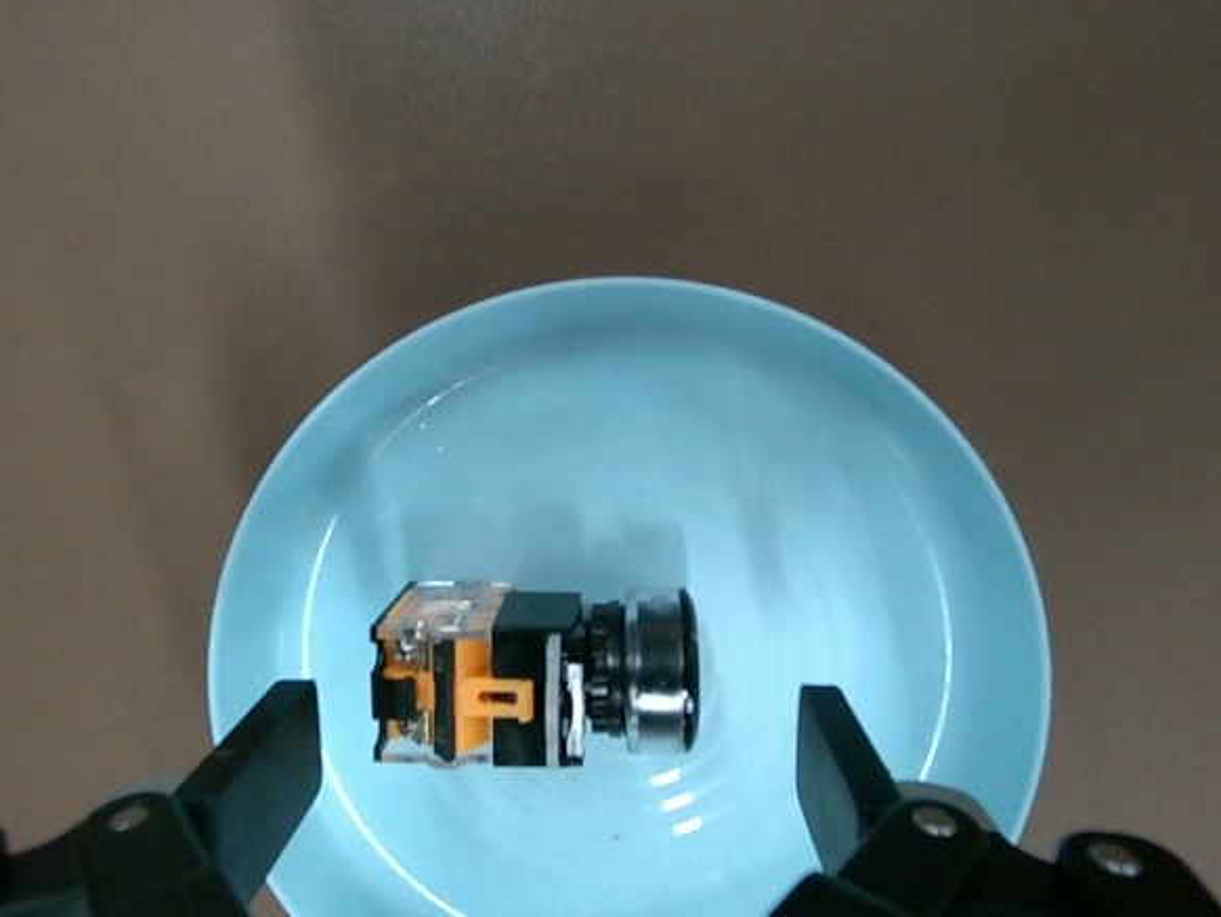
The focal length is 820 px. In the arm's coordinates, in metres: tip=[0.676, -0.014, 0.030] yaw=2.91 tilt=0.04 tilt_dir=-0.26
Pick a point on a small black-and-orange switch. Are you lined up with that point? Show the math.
Small black-and-orange switch: at (529, 676)
Going straight down, the gripper lands at: (557, 729)
Offset right in the picture ≈ -0.005 m
Offset up in the picture ≈ 0.012 m
Picture right, in the arm's axes = (cos(yaw), sin(yaw)) = (cos(2.91), sin(2.91)) = (-0.973, 0.230)
Picture up, in the arm's axes = (-sin(yaw), cos(yaw)) = (-0.230, -0.973)
Move = offset right · picture right + offset up · picture up = -0.005 · (-0.973, 0.230) + 0.012 · (-0.230, -0.973) = (0.002, -0.013) m
New position = tip + move = (0.676, -0.014) + (0.002, -0.013) = (0.678, -0.027) m
Distance to move = √(0.002² + (-0.013)²) = 0.013 m
Lined up (within 0.02 m)? 0.013 < 0.02, so yes
